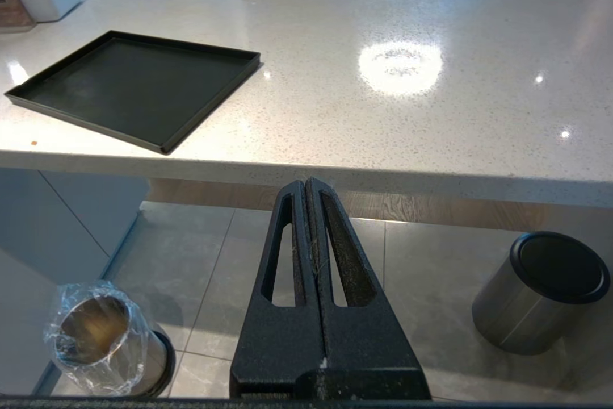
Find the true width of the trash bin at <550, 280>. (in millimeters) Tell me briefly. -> Around 214 millimeters across.
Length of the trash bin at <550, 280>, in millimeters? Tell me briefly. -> About 347 millimeters.
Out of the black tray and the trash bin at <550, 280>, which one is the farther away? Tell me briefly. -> The trash bin.
